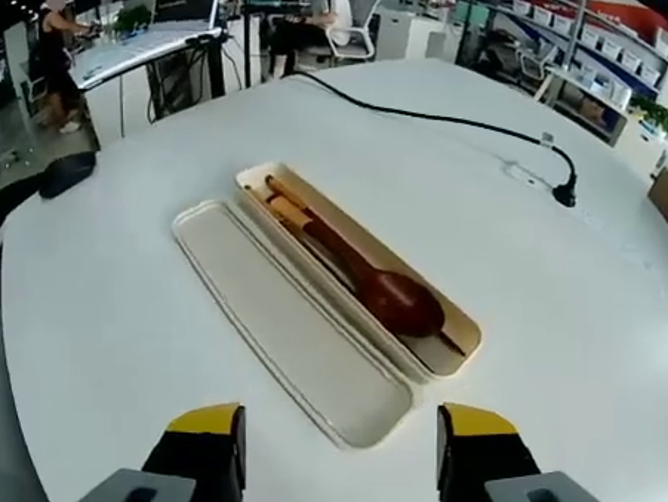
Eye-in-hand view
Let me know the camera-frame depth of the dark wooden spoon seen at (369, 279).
0.219 m
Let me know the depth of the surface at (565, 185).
0.356 m
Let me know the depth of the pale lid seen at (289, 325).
0.209 m
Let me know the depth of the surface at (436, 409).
0.174 m
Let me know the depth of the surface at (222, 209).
0.285 m
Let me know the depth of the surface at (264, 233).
0.267 m
